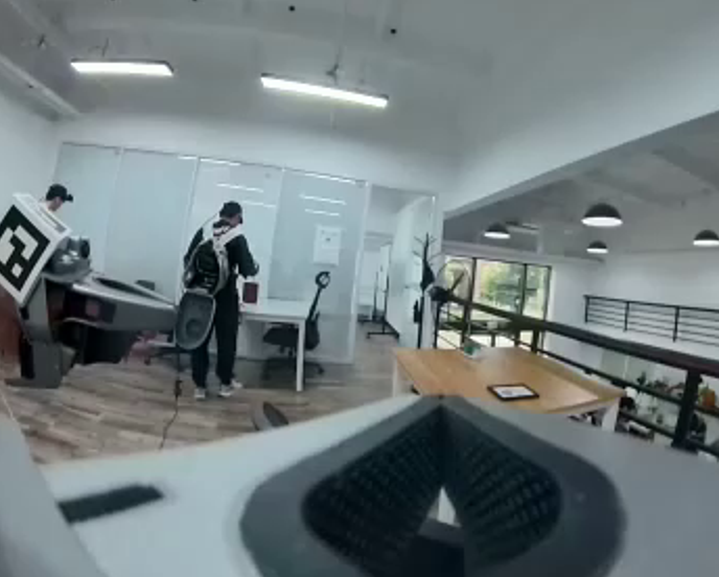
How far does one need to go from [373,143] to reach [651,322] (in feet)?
23.936

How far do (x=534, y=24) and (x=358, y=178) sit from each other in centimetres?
268.8

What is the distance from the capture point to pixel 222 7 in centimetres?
256.7

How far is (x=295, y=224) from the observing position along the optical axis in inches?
154.92

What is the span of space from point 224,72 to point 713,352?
988.5cm

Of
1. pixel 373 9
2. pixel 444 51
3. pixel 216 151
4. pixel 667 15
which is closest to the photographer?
pixel 667 15

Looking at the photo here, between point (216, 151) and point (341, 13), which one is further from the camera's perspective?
point (216, 151)

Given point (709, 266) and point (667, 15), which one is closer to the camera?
point (667, 15)

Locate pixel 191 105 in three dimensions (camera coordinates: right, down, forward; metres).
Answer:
(-2.255, -2.191, 3.590)

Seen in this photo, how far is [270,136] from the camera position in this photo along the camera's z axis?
3.736 meters

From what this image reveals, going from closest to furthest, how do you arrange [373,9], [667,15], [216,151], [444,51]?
[667,15] < [373,9] < [444,51] < [216,151]

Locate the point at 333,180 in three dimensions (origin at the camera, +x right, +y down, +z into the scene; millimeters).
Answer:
(-366, -1346, 3931)

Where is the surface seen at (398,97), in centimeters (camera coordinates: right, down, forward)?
(41.2, -256.2, 378.1)

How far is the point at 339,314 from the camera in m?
4.130

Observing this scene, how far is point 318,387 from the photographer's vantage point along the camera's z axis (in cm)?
332.9

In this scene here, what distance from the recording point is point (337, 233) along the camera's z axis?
4.011 metres

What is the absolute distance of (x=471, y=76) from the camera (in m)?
2.924

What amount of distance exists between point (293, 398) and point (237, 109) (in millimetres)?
3391

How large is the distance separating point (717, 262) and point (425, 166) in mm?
6319

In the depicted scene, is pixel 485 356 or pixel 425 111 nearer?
pixel 485 356

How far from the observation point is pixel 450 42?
267.6 centimetres

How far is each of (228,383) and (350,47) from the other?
140.41 inches

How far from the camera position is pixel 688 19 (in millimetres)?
676
